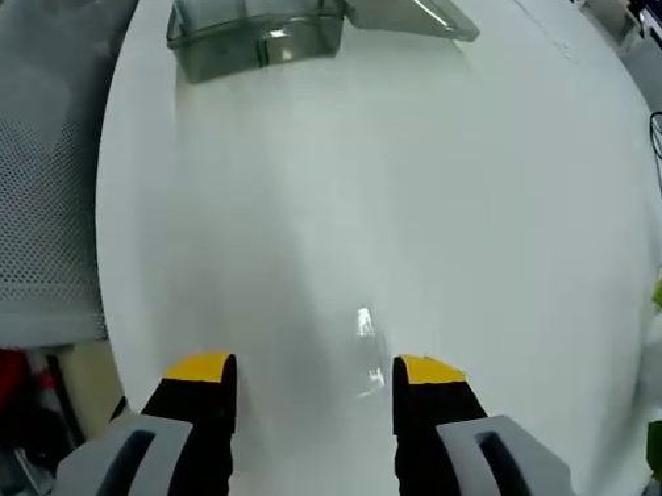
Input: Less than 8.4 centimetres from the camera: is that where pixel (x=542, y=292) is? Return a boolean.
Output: false
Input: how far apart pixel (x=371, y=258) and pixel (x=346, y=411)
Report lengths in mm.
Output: 82 millimetres
